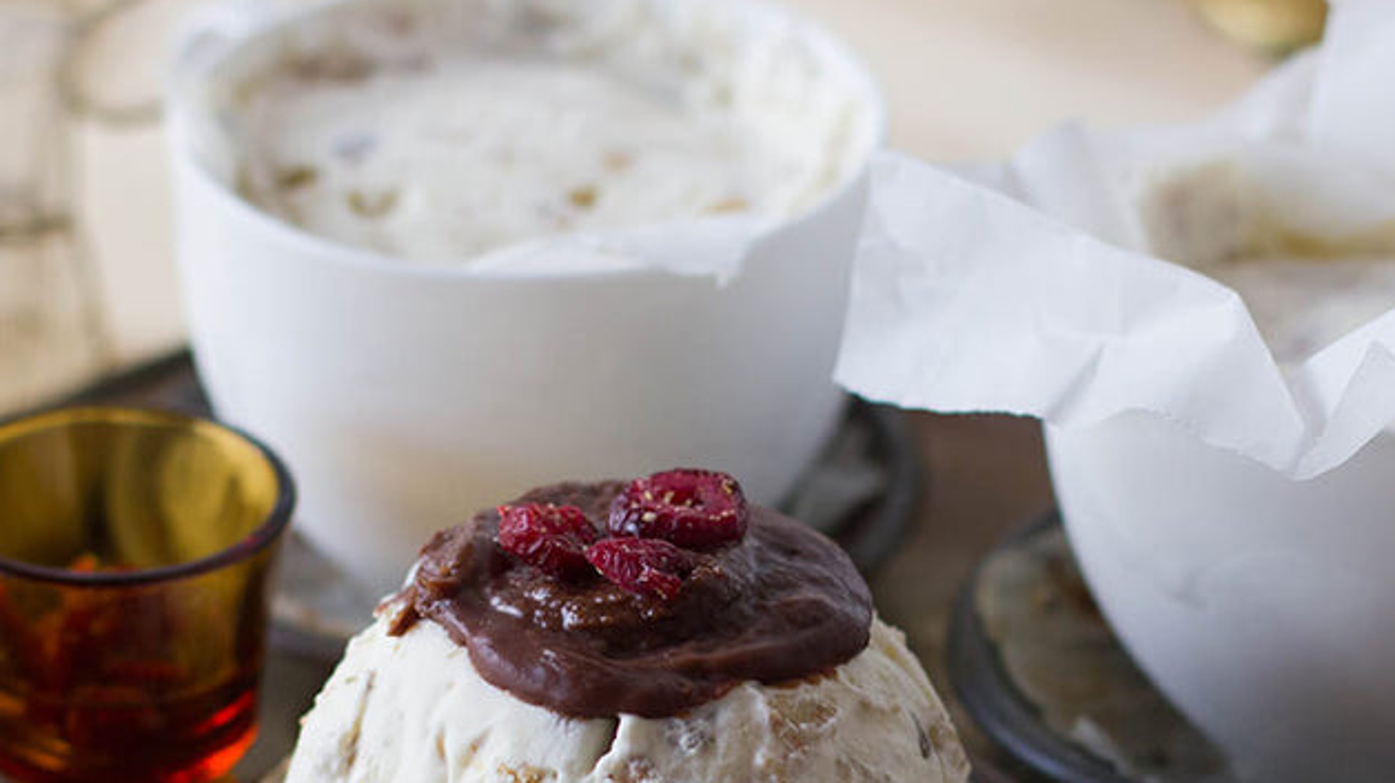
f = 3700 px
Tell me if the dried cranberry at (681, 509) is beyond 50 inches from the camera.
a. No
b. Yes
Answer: a
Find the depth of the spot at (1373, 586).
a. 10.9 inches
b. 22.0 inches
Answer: b
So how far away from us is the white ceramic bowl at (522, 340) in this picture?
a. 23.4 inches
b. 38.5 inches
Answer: a
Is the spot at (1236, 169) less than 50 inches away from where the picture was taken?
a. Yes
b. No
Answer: a
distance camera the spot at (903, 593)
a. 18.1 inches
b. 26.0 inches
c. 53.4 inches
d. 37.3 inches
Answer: b
